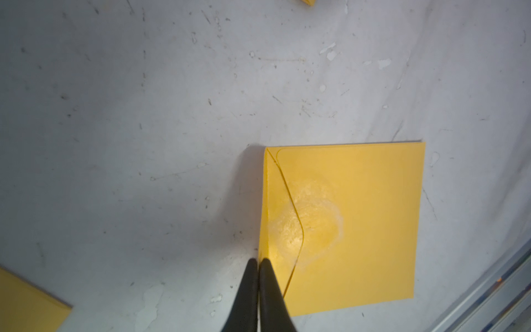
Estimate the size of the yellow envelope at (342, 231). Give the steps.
Physical size ≈ 10.9 cm
Edges: (340, 145), (345, 307)
Apparent size = sqrt((345 - 340)^2 + (307 - 145)^2) = 162 px
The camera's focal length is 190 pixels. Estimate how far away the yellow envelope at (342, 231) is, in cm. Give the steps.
Distance = focal length * physical size / apparent size = 190 * 10.9 / 162 = 12.8 cm
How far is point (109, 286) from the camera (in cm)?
10.8
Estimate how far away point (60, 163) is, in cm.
9.7
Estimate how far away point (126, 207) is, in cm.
10.4
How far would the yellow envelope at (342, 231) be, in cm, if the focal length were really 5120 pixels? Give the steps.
Distance = focal length * physical size / apparent size = 5120 * 10.9 / 162 = 344.5 cm
